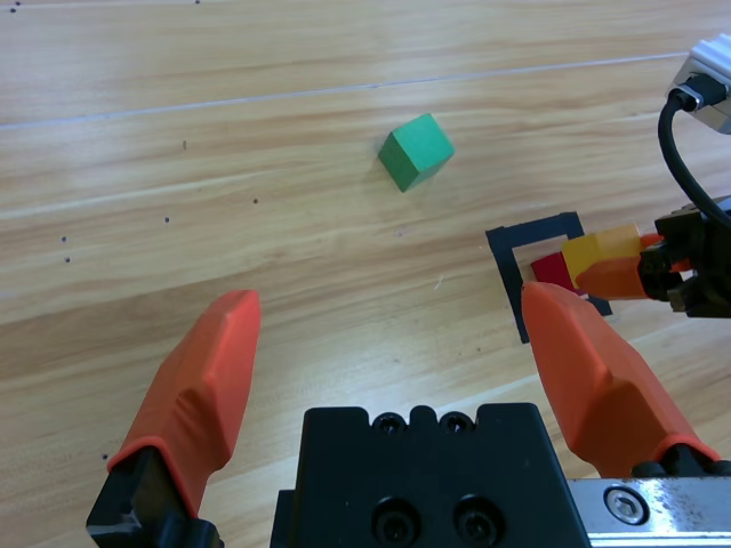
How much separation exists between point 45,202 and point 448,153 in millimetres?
301

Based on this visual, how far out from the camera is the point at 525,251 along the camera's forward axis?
1.328ft

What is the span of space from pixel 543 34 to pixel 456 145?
0.587 feet

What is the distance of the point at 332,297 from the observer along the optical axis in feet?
1.156

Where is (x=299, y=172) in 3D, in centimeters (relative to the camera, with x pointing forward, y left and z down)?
(36.9, 5.3, -8.6)

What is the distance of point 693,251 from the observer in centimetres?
26.3

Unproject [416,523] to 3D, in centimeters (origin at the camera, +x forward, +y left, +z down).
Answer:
(6.4, -0.7, 3.5)

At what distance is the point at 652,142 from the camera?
18.62 inches

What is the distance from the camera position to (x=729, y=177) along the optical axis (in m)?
0.490

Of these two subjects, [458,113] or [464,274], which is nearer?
[464,274]

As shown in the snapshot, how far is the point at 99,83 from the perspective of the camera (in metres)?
0.345

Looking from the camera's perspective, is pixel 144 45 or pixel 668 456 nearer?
pixel 668 456

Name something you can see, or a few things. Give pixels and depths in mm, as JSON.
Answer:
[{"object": "held yellow cube", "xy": [604, 250], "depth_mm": 329}, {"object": "green cube", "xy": [417, 152], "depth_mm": 353}]

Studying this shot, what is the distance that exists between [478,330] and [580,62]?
0.320 metres

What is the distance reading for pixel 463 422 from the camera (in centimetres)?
8.0

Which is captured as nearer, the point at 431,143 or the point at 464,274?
the point at 431,143

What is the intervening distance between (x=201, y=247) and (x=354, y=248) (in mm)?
118

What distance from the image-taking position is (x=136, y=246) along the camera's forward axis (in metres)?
0.325
